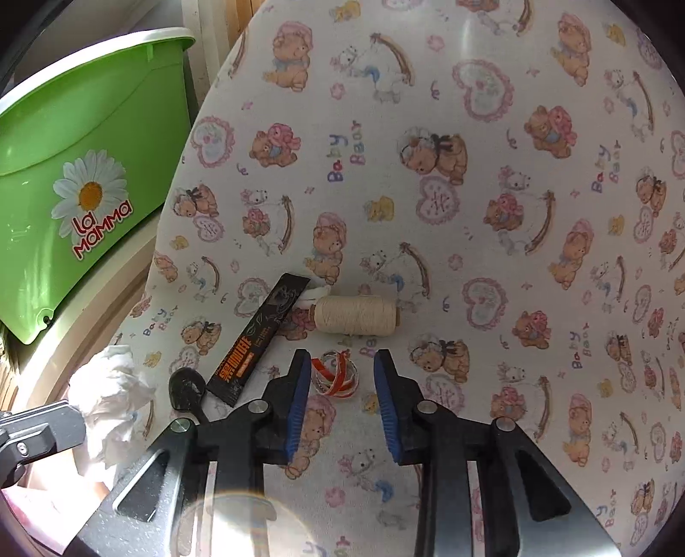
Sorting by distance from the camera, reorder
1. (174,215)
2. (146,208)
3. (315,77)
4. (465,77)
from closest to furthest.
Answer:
1. (465,77)
2. (315,77)
3. (174,215)
4. (146,208)

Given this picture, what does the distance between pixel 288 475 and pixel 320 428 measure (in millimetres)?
32

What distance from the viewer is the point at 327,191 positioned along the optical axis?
15.8cm

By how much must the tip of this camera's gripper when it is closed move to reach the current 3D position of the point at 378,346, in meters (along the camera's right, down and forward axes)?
(0.021, -0.001, 0.030)

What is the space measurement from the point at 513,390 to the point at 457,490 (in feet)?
0.366

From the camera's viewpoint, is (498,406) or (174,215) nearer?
(498,406)

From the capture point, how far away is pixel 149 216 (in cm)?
30.9

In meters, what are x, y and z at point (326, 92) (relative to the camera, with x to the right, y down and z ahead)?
(-0.009, -0.115, 0.123)

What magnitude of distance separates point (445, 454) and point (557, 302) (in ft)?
0.498

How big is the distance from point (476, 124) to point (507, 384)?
0.149m

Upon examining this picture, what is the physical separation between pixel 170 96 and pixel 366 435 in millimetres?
449

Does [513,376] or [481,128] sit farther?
[513,376]

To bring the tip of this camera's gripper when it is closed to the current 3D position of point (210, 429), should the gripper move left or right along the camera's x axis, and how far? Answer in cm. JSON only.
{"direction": "left", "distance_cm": 4.2}

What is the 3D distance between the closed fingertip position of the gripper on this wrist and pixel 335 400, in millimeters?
27

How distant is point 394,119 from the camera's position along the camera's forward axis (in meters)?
0.122

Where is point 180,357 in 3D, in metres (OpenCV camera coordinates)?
(-0.119, 0.051, 0.163)

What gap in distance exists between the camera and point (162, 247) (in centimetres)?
19.4

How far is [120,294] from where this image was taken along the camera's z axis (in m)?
0.231

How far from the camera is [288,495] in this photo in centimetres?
9.9

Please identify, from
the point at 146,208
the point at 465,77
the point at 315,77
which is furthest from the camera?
the point at 146,208

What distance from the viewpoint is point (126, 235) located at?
10.95 inches

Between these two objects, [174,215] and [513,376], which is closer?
[513,376]

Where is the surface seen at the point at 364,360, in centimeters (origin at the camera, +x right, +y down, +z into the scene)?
(1.3, 4.3, 15.3)

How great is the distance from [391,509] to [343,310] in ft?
0.377

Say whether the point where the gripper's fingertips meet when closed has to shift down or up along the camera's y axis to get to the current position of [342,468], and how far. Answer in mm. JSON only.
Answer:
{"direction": "down", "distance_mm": 53}

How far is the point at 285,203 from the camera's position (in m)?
0.171

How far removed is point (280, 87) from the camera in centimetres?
12.1
